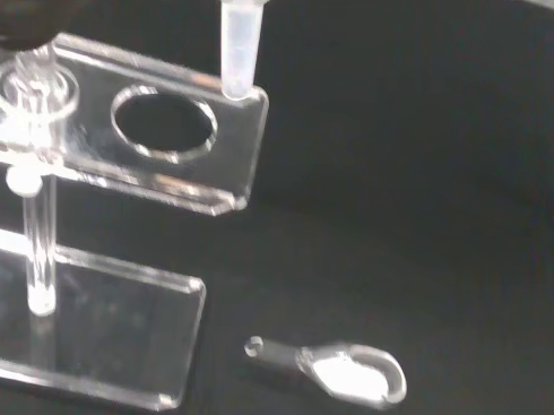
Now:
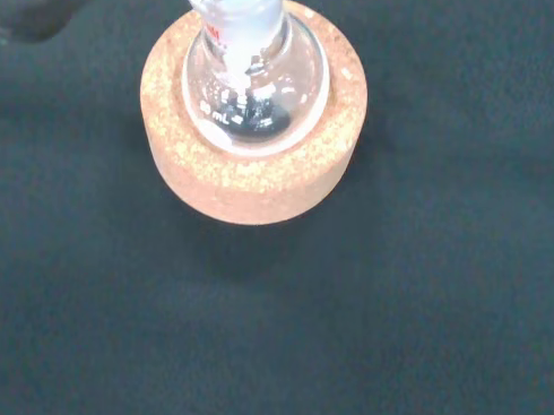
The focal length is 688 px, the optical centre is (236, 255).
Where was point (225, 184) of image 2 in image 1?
out of view
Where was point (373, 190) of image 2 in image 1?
out of view
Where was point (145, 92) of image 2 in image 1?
out of view
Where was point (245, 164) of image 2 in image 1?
out of view
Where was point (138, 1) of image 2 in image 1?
out of view
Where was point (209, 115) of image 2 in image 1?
out of view
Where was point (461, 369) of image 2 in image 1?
out of view
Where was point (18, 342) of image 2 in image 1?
out of view
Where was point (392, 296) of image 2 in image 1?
out of view
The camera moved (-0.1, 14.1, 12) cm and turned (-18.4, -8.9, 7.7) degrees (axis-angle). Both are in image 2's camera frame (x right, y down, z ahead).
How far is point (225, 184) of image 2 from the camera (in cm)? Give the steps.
Match in image 1: out of view, so can't triangulate
Estimated depth ≈ 22.7 cm
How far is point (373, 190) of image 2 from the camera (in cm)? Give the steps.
Match in image 1: out of view, so can't triangulate
Estimated depth ≈ 25.7 cm
